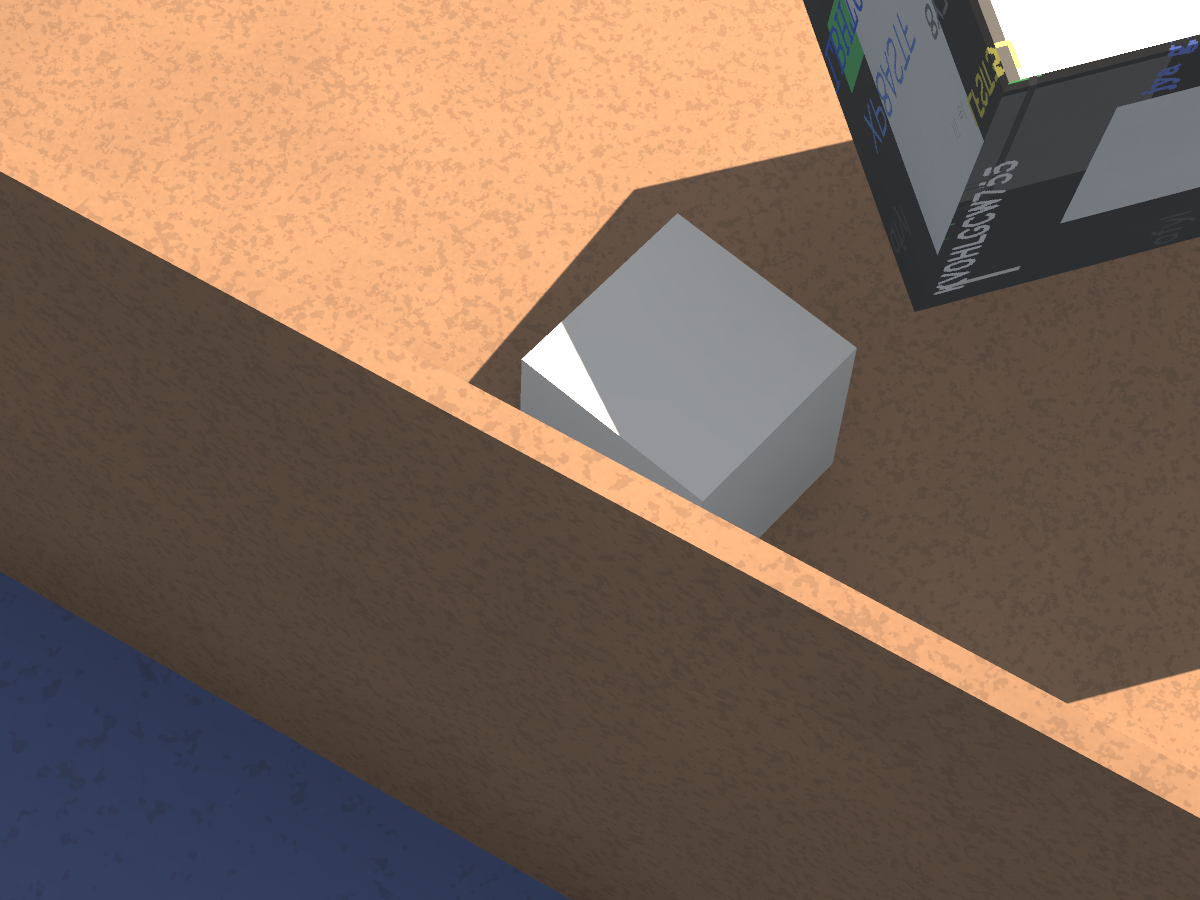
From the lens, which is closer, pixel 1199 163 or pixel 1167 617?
pixel 1199 163

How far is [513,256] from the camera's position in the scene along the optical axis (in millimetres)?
484

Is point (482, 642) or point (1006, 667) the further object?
point (1006, 667)

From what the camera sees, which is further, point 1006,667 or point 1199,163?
point 1006,667

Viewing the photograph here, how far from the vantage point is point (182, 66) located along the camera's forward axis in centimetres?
50.0

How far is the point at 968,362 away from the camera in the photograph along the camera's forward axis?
477mm

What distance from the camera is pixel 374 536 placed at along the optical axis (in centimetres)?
37.1

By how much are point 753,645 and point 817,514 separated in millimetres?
126

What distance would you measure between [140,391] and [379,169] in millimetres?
123

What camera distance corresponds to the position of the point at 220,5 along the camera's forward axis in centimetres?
50.6

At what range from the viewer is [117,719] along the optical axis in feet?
1.462

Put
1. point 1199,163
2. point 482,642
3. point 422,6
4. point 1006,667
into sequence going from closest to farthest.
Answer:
point 482,642 < point 1199,163 < point 1006,667 < point 422,6

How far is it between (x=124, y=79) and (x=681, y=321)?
11.5 cm

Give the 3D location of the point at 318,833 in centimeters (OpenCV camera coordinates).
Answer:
(-4.0, 5.5, 43.8)

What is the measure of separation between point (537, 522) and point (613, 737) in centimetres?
4.6

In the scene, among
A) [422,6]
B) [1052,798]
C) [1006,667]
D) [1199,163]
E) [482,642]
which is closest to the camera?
[1052,798]

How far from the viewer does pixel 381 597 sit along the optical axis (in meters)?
0.385

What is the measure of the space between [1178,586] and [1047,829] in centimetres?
13.1

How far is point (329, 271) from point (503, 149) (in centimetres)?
3.6

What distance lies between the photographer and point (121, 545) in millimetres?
421

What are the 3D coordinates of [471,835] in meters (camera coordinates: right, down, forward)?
(-0.018, 0.055, 0.436)

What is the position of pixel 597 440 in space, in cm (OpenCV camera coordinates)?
(0.0, -0.1, 43.6)

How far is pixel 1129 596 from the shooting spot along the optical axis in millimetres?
458
